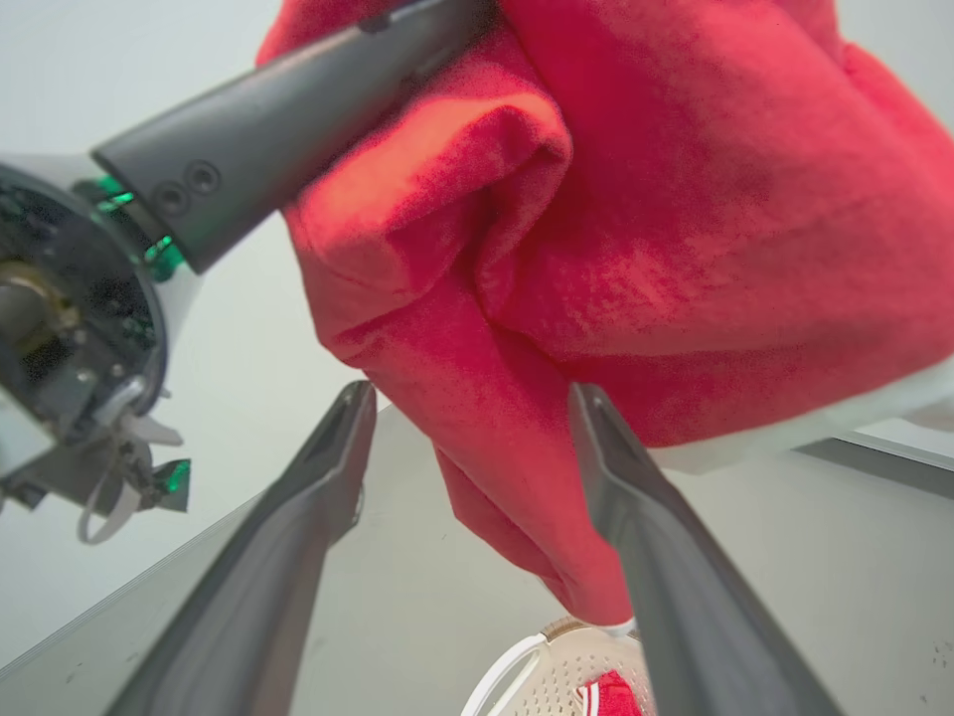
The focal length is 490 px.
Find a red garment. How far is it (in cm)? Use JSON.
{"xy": [657, 215], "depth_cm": 9.8}
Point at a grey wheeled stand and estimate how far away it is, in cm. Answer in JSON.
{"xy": [727, 667], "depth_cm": 5.4}
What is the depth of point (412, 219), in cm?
9.3
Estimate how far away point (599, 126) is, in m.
0.098
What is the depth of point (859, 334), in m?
0.094
